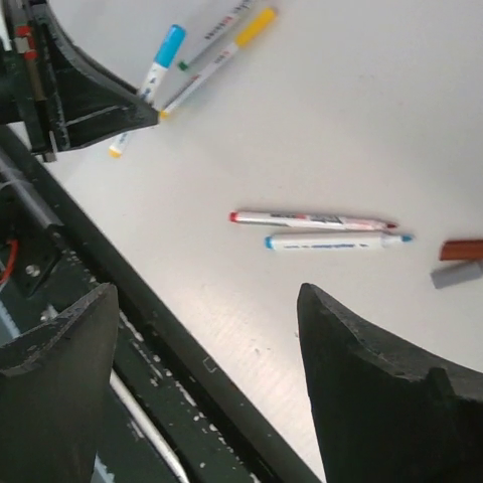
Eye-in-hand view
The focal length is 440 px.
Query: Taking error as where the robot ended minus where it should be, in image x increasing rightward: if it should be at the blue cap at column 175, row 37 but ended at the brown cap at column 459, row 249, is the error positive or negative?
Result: Positive.
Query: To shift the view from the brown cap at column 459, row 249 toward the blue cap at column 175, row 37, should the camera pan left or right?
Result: Left.
